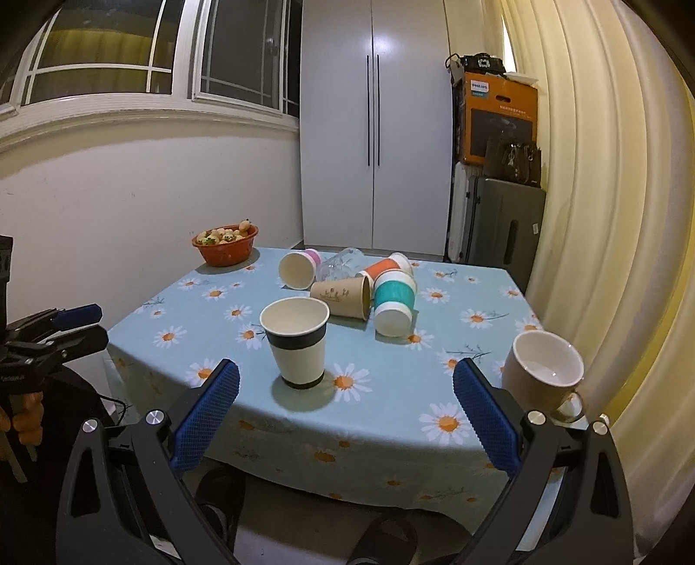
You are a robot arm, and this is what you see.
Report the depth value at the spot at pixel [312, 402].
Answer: 28.4 centimeters
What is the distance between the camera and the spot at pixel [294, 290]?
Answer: 53.0 centimeters
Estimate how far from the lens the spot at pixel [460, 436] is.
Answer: 22.9 centimeters
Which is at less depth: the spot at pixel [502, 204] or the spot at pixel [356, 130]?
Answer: The spot at pixel [502, 204]
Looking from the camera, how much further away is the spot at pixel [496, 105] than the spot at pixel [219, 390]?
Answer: 89.7 centimeters
